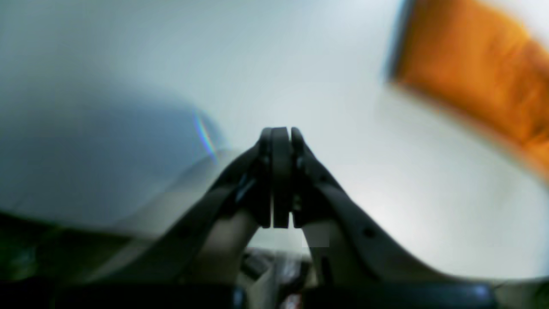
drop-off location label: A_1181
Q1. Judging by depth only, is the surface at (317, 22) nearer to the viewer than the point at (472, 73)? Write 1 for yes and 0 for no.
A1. 1

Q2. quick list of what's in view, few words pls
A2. black gripper, orange item, pale surface

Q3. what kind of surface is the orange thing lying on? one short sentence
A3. It's on a smooth, pale white or light grey surface.

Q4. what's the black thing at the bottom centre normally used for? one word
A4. Gripping

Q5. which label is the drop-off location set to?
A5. The drop-off location is set to A_1181.

